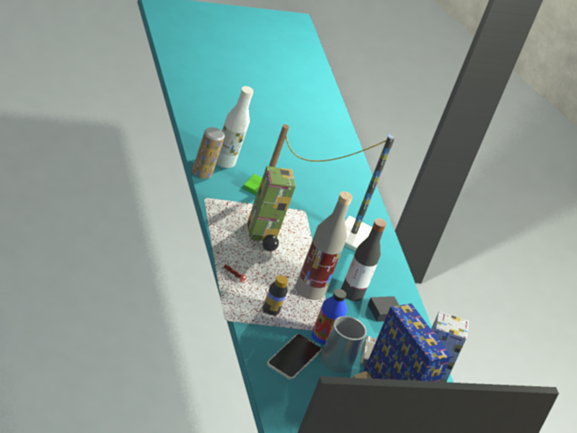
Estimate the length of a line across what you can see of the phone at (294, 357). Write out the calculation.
True size ≈ 7.1 cm
Opposite edges: (284, 346), (304, 367)
Size in pixels = sqrt((304 - 284)^2 + (367 - 346)^2) = 29 px
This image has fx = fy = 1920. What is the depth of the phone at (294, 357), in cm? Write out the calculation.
Distance = focal length * true size / size in pixels = 1920 * 7.1 / 29 = 470.1 cm
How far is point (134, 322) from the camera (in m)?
5.782
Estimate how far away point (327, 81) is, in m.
5.418
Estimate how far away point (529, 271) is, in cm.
654.1
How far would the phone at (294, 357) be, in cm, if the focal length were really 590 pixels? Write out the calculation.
Distance = focal length * true size / size in pixels = 590 * 7.1 / 29 = 144.4 cm
